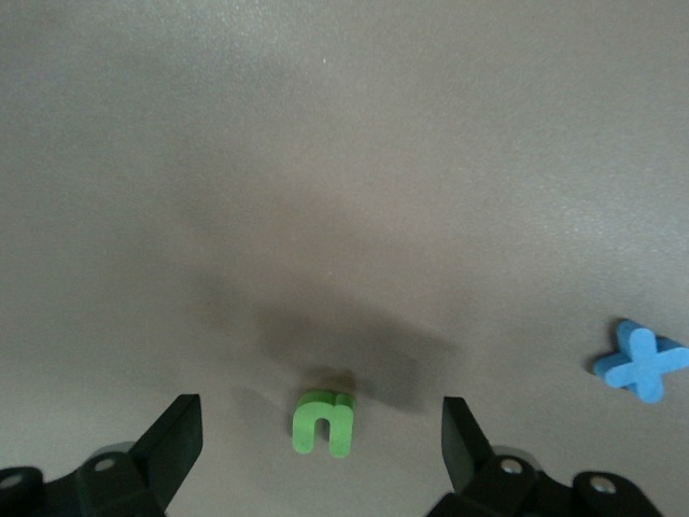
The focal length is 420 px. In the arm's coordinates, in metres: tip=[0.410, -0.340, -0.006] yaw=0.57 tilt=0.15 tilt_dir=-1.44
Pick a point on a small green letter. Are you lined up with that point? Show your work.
Small green letter: pixel (328, 406)
Going straight down, the gripper lands at: (321, 420)
Error right in the image ≈ 0.004 m
Error up in the image ≈ 0.009 m
Image right, in the arm's axes = (cos(yaw), sin(yaw)) = (cos(0.57), sin(0.57)) = (0.842, 0.540)
Image up, in the arm's axes = (-sin(yaw), cos(yaw)) = (-0.540, 0.842)
Move = error right × image right + error up × image up = 0.004 × (0.842, 0.540) + 0.009 × (-0.540, 0.842) = (-0.001, 0.010) m
Goal = tip + move = (0.410, -0.340) + (-0.001, 0.010) = (0.409, -0.330) m
Distance to move = √((-0.001)² + 0.010²) = 0.010 m
Lined up (within 0.02 m)? 0.010 < 0.02, so yes
